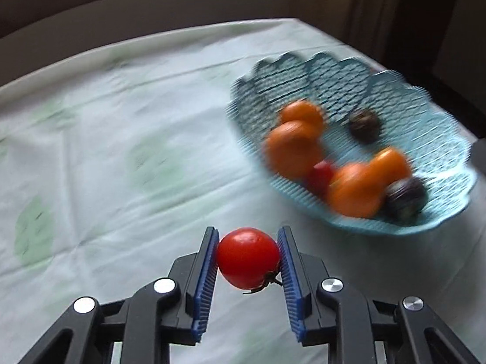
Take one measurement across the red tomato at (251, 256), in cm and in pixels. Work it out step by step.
Physical size ≈ 2.6 cm
Edges: (223, 276), (275, 241)
Size in pixels = √((275 - 223)² + (276 - 241)²) = 63 px
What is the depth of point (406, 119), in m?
0.250
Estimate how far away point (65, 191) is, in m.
0.193
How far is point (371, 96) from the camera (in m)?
0.271
